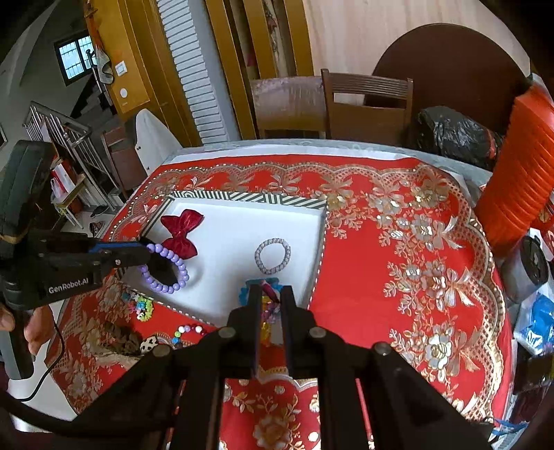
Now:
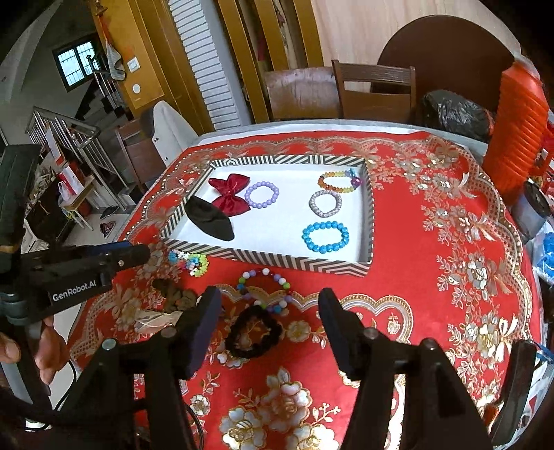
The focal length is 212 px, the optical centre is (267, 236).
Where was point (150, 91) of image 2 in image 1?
[136, 96]
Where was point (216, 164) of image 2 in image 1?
[175, 195]
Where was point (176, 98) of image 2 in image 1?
[161, 105]
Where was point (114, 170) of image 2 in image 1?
[105, 170]
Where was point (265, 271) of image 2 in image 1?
[198, 328]
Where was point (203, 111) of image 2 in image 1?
[188, 118]
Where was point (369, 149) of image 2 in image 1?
[343, 181]
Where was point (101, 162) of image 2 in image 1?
[93, 161]
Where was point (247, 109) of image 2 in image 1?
[233, 118]
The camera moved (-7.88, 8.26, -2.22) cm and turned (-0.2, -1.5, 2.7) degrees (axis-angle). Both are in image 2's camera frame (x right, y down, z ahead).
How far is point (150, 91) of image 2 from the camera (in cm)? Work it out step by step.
Match in image 1: (136, 96)
Lens distortion: too large to triangulate
Depth by eye ≈ 89.7 cm
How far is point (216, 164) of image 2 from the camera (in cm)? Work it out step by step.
Match in image 1: (175, 195)
Lens distortion: too large to triangulate
Depth by eye ≈ 46.2 cm
